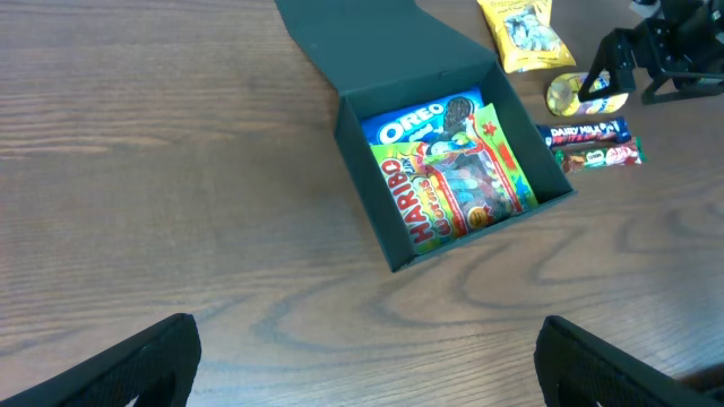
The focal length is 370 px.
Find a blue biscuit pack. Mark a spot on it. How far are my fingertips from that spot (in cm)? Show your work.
Where the fingertips would meet: pixel (360, 334), depth ≈ 9.5 cm
Blue biscuit pack: pixel (431, 122), depth ≈ 43.4 cm
Ahead = object depth − fingertip depth = 43.4 − 9.5 = 33.9 cm
Right of the fingertips ≈ 8.0 cm
Down from the fingertips ≈ -13.1 cm
Total distance = √(ahead² + right² + down²) = √(33.9² + 8.0² + (-13.1)²) = 37.2 cm
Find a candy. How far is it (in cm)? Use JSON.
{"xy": [561, 135], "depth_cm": 47.9}
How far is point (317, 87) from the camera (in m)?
0.465
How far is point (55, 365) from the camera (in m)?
0.323
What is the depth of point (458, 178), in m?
0.426
